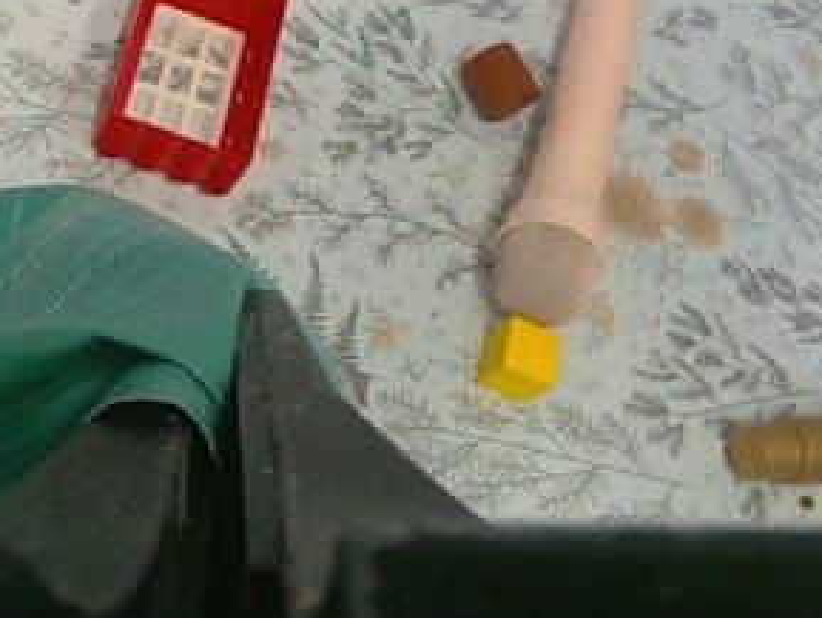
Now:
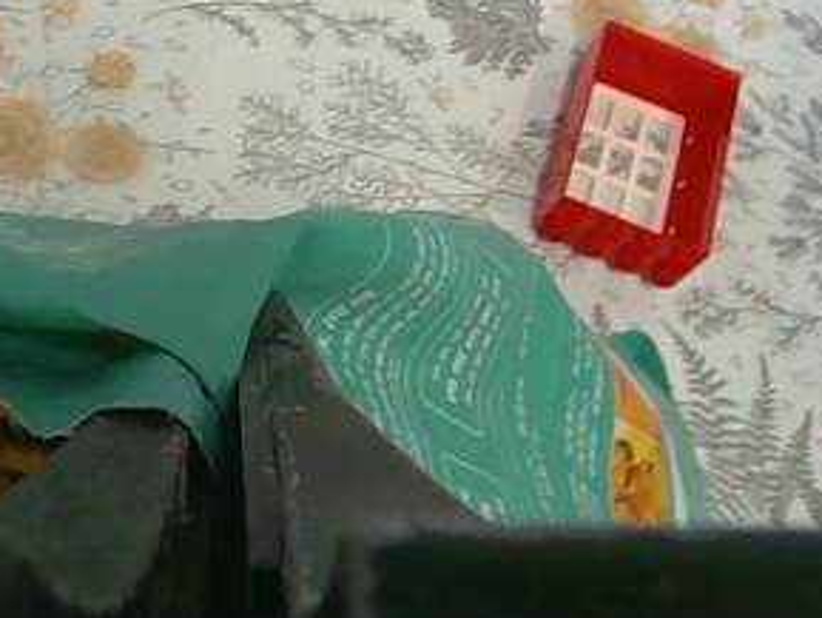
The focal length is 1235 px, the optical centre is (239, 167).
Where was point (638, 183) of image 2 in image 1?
[198, 98]
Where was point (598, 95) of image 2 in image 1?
[160, 15]
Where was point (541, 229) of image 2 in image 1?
[98, 146]
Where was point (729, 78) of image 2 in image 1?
out of view
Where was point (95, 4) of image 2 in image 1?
out of view
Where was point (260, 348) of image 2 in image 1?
on the gripper
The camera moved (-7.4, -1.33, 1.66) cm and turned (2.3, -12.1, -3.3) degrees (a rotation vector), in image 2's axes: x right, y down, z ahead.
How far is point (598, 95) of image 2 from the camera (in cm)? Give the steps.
Same point in image 1: (160, 15)
Lens distortion: small
With the camera's turn undone = (160, 15) rotated by (-2.3, 12.1, 3.3) degrees = (429, 67)
Shift in x = 429 - 598 = -169 px
Pixels from centre = 429 - 239 = 190 px
Depth = (focal length * move right - pixels from centre * move ahead) / shift = (1235 * (-7.4) - 190 * 1.66) / (-169) = (-9139 - 315.4) / (-169) = -9454.4 / (-169) = 55.9 cm
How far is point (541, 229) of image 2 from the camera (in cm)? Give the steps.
Same point in image 1: (98, 146)
Lens distortion: small
With the camera's turn undone = (98, 146) rotated by (-2.3, 12.1, 3.3) degrees = (360, 195)
Shift in x = 360 - 541 = -181 px
Pixels from centre = 360 - 239 = 121 px
Depth = (focal length * move right - pixels from centre * move ahead) / shift = (1235 * (-7.4) - 121 * 1.66) / (-181) = (-9139 - 200.86) / (-181) = -9339.86 / (-181) = 51.6 cm
